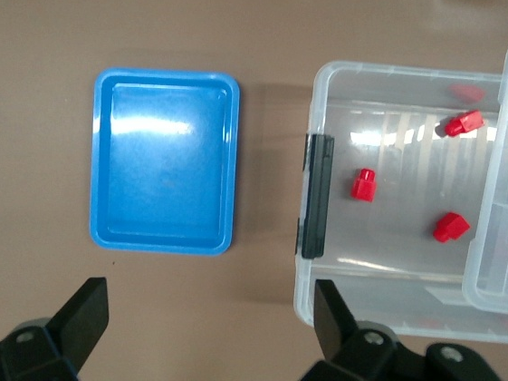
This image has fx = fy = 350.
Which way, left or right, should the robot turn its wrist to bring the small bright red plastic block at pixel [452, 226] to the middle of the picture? Right
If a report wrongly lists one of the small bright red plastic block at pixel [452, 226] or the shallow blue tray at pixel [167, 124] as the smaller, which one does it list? The shallow blue tray
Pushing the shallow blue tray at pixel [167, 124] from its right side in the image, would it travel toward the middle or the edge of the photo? The edge
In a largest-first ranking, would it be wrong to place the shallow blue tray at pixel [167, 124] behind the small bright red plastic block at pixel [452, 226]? Yes
